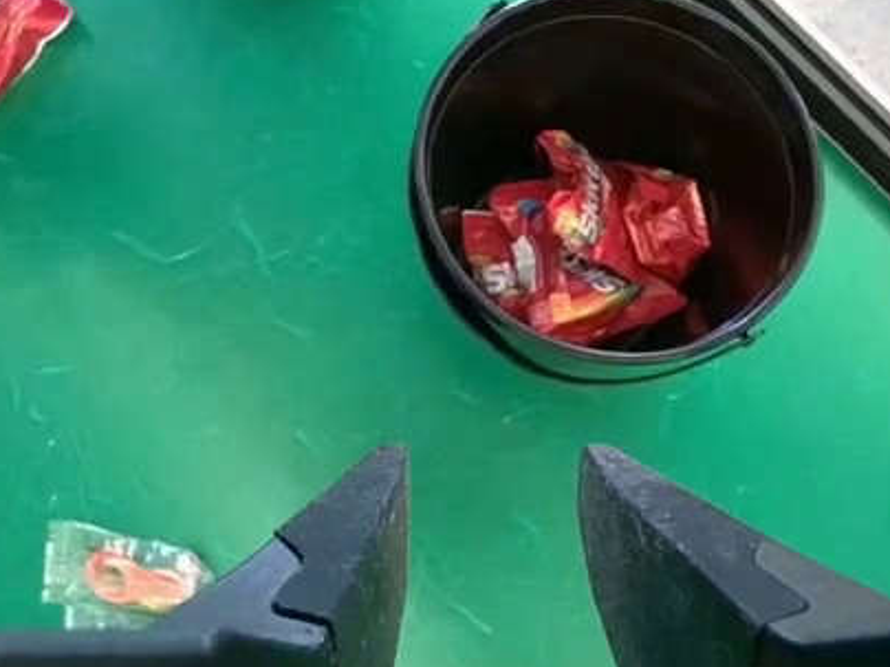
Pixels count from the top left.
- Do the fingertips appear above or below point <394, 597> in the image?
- above
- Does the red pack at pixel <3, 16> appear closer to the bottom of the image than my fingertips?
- no
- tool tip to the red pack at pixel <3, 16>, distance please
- ~41.4 centimeters
